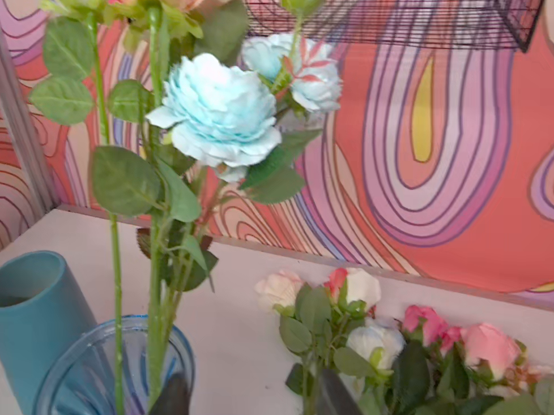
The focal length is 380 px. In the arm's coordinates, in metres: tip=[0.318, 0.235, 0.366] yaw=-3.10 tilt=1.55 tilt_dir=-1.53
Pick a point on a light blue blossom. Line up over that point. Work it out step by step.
Light blue blossom: at (217, 111)
Spot straight below the gripper: below the picture
Offset right in the picture: about -0.011 m
Offset up in the picture: about 0.129 m
Picture right, in the arm's axes = (cos(yaw), sin(yaw)) = (cos(-3.10), sin(-3.10)) = (-0.999, -0.042)
Picture up, in the arm's axes = (-sin(yaw), cos(yaw)) = (0.042, -0.999)
Move = offset right * picture right + offset up * picture up = -0.011 * (-0.999, -0.042) + 0.129 * (0.042, -0.999) = (0.016, -0.128) m
Goal = tip + move = (0.318, 0.235) + (0.016, -0.128) = (0.334, 0.107) m
Distance to move = sqrt(0.016^2 + (-0.128)^2) = 0.129 m
Already lined up (within 0.02 m)? 0.129 >= 0.02, so no
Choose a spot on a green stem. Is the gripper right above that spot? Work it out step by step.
Green stem: at (92, 17)
Spot straight below the gripper: below the picture
Offset right in the picture: about -0.102 m
Offset up in the picture: about 0.233 m
Picture right, in the arm's axes = (cos(yaw), sin(yaw)) = (cos(-3.10), sin(-3.10)) = (-0.999, -0.042)
Picture up, in the arm's axes = (-sin(yaw), cos(yaw)) = (0.042, -0.999)
Move = offset right * picture right + offset up * picture up = -0.102 * (-0.999, -0.042) + 0.233 * (0.042, -0.999) = (0.112, -0.228) m
Goal = tip + move = (0.318, 0.235) + (0.112, -0.228) = (0.430, 0.007) m
Distance to move = sqrt(0.112^2 + (-0.228)^2) = 0.254 m
Lined up (within 0.02 m)? 0.254 >= 0.02, so no
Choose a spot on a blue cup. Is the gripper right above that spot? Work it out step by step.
Blue cup: at (35, 309)
Spot straight below the gripper: below the picture
Offset right in the picture: about -0.181 m
Offset up in the picture: about 0.171 m
Picture right, in the arm's axes = (cos(yaw), sin(yaw)) = (cos(-3.10), sin(-3.10)) = (-0.999, -0.042)
Picture up, in the arm's axes = (-sin(yaw), cos(yaw)) = (0.042, -0.999)
Move = offset right * picture right + offset up * picture up = -0.181 * (-0.999, -0.042) + 0.171 * (0.042, -0.999) = (0.188, -0.163) m
Goal = tip + move = (0.318, 0.235) + (0.188, -0.163) = (0.506, 0.072) m
Distance to move = sqrt(0.188^2 + (-0.163)^2) = 0.249 m
Lined up (within 0.02 m)? 0.249 >= 0.02, so no
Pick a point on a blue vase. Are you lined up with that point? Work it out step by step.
Blue vase: at (77, 411)
Spot straight below the gripper: below the picture
Offset right in the picture: about -0.123 m
Offset up in the picture: about 0.098 m
Picture right, in the arm's axes = (cos(yaw), sin(yaw)) = (cos(-3.10), sin(-3.10)) = (-0.999, -0.042)
Picture up, in the arm's axes = (-sin(yaw), cos(yaw)) = (0.042, -0.999)
Move = offset right * picture right + offset up * picture up = -0.123 * (-0.999, -0.042) + 0.098 * (0.042, -0.999) = (0.127, -0.093) m
Goal = tip + move = (0.318, 0.235) + (0.127, -0.093) = (0.445, 0.142) m
Distance to move = sqrt(0.127^2 + (-0.093)^2) = 0.157 m
Lined up (within 0.02 m)? 0.157 >= 0.02, so no
